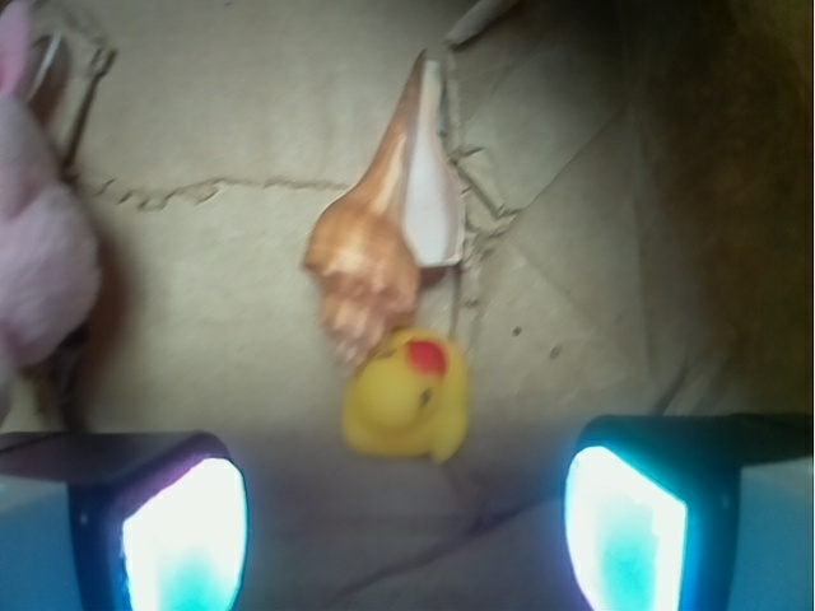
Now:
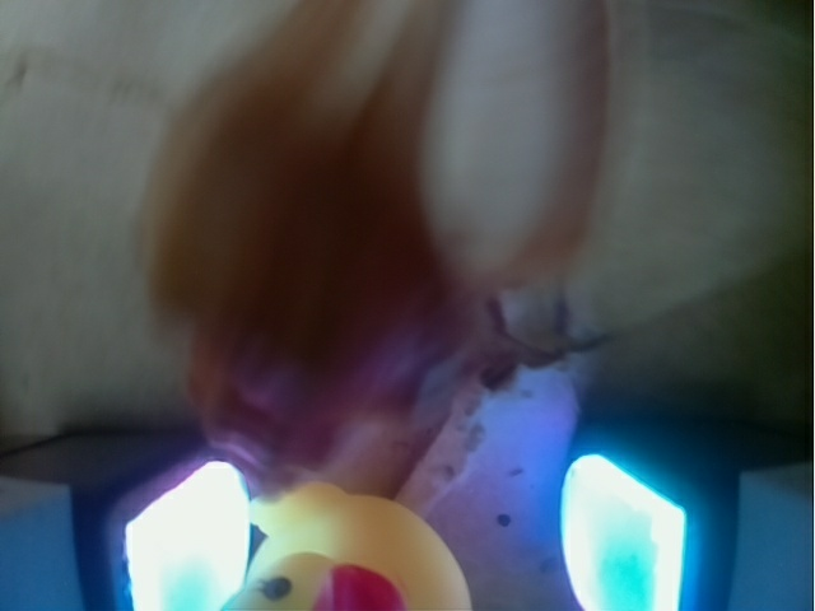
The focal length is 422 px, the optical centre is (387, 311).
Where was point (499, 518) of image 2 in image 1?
[518, 332]
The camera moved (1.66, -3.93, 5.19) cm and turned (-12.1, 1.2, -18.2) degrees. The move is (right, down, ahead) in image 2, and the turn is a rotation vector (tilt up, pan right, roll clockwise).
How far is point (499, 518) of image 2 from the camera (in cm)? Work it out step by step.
In image 1: (518, 332)
Lens distortion: small
Corrected for the turn = (518, 332) rotated by (12.1, -1.2, 18.2) degrees = (510, 283)
Shift in y = 283 - 518 = -235 px
Pixels from centre = 283 - 311 = -28 px
Depth = (focal length × move down - pixels from centre × move ahead) / shift = (422 × (-3.93) - (-28) × 5.19) / (-235) = (-1658.46 - (-145.32)) / (-235) = -1513.14 / (-235) = 6.4 cm
